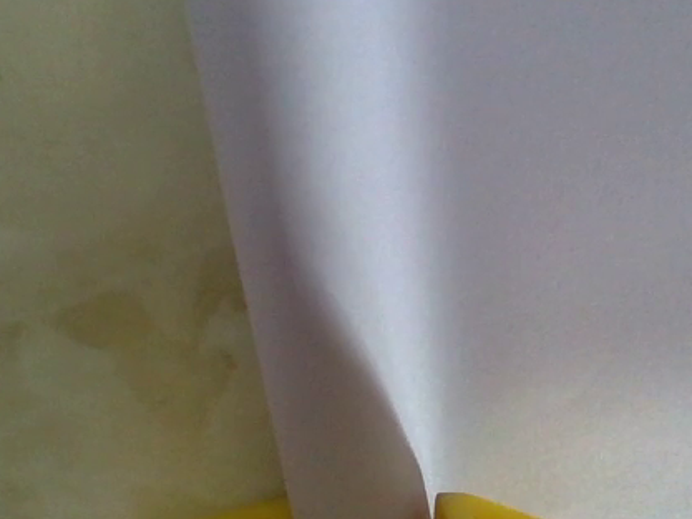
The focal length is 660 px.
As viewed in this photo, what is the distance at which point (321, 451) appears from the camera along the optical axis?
3.19 inches

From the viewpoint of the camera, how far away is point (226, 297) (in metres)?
0.08

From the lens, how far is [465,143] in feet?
0.26

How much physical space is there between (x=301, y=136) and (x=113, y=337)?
33 millimetres

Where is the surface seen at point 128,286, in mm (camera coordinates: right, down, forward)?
(-26, 3, 78)

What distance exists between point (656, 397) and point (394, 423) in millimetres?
41

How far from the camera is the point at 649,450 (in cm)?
9.6

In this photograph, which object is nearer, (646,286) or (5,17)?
(5,17)

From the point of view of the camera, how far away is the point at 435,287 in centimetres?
8.3

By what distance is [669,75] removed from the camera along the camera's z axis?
0.08 m

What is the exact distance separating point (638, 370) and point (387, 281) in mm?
41

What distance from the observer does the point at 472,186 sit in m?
0.08

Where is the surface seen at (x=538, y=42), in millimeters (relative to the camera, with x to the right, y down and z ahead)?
(23, -26, 79)

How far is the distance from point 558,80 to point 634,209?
2.1 centimetres

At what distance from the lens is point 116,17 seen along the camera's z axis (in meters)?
0.07

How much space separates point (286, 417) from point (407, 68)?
44 mm

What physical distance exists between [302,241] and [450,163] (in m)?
0.02

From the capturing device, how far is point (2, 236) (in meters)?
0.07

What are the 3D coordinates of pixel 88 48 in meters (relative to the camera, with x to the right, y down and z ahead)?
(-0.028, -0.023, 0.071)
